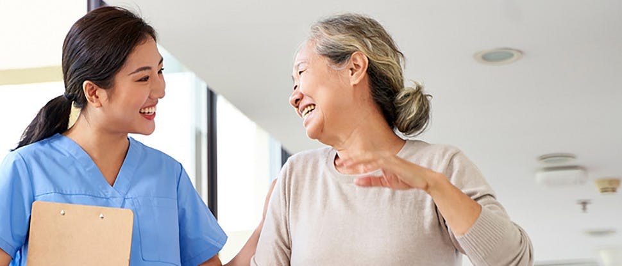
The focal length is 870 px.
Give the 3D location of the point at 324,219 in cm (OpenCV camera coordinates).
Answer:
(2, 16, 157)

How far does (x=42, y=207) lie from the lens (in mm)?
1638

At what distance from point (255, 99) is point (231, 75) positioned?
394 millimetres

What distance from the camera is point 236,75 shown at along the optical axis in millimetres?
3646

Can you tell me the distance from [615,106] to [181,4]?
7.90 ft

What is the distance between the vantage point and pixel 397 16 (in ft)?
10.0

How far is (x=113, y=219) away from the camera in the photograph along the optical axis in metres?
1.69

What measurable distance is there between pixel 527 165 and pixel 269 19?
3150 millimetres

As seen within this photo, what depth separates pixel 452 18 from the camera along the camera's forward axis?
9.99 feet

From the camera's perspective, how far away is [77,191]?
174cm

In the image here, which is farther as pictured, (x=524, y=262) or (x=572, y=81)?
(x=572, y=81)

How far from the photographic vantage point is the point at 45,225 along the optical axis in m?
1.64

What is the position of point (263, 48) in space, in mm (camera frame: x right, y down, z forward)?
(-181, -325, 3340)

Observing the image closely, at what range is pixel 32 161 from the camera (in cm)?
172

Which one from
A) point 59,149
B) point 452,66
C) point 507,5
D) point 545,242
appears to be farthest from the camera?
point 545,242

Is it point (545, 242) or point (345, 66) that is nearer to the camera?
point (345, 66)

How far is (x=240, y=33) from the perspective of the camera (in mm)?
3150

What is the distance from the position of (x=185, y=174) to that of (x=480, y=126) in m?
2.98

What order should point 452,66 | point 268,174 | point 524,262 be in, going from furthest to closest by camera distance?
point 268,174
point 452,66
point 524,262

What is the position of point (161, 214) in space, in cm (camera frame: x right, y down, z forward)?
(-31, 17, 180)

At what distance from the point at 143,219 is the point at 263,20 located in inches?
54.9

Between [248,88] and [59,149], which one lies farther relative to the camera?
[248,88]

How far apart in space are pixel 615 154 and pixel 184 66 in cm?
308
